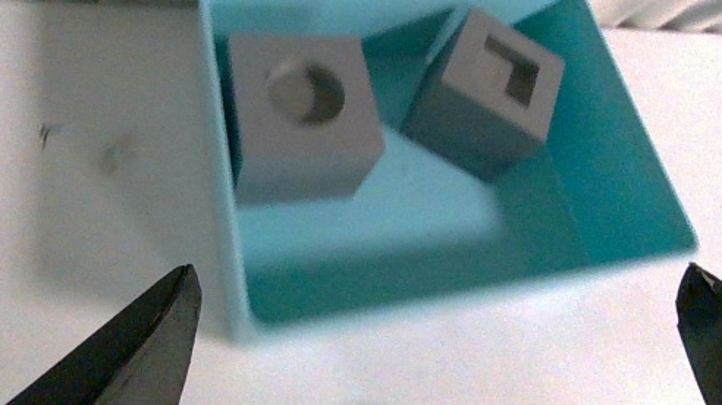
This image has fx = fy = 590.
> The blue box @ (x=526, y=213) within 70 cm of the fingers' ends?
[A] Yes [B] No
[A]
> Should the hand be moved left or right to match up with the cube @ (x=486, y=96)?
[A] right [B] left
[A]
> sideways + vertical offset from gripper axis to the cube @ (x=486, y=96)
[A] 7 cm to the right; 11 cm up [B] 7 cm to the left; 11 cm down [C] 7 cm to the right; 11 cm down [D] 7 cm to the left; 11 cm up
[C]
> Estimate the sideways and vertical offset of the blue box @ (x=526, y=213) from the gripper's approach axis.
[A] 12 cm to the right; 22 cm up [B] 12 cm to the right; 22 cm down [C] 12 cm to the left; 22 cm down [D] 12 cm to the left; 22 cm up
[B]
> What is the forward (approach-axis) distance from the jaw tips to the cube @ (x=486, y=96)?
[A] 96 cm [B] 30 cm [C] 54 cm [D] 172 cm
[B]
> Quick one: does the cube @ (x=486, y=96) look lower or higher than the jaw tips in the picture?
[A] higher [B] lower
[A]
